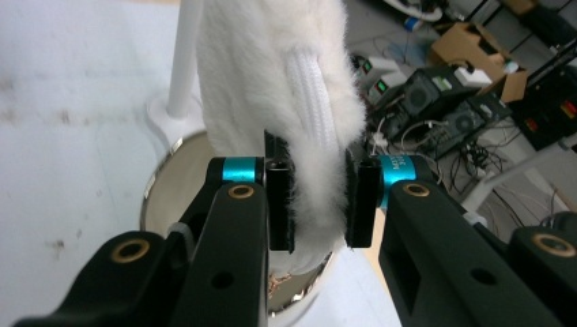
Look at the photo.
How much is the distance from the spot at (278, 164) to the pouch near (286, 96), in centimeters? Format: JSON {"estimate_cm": 2.6}
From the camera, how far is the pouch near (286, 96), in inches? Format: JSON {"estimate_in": 3.9}
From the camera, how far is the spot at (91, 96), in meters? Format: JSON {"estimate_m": 0.289}
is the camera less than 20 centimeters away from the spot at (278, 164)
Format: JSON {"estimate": true}
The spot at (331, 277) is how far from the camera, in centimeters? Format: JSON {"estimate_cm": 28.3}
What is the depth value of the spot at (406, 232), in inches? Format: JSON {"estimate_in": 2.6}
